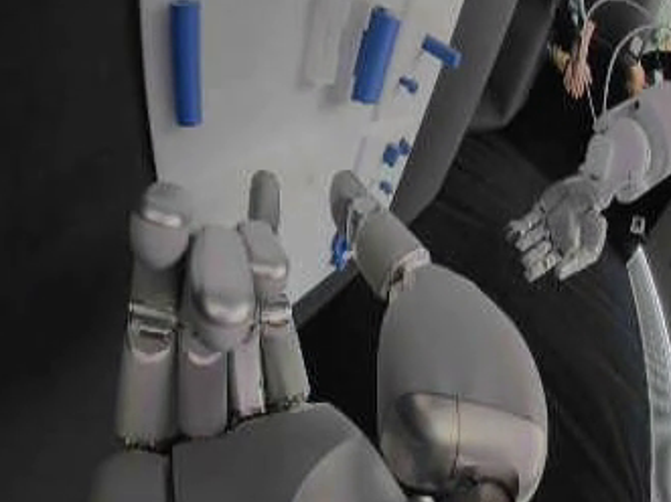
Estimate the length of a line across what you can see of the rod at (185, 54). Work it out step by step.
Actual size ≈ 4.9 cm
Endpoints: (184, 0), (187, 126)
Size in the image = √((187 - 184)² + (126 - 0)²) = 126 px
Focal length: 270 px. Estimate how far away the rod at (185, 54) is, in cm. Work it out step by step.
Distance = focal length · actual size / size in the image = 270 · 4.9 / 126 = 10.5 cm
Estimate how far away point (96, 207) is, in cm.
12.9
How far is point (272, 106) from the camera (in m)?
0.18
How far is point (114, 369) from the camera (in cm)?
20.1
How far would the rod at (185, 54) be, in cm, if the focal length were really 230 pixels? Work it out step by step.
Distance = focal length · actual size / size in the image = 230 · 4.9 / 126 = 8.9 cm
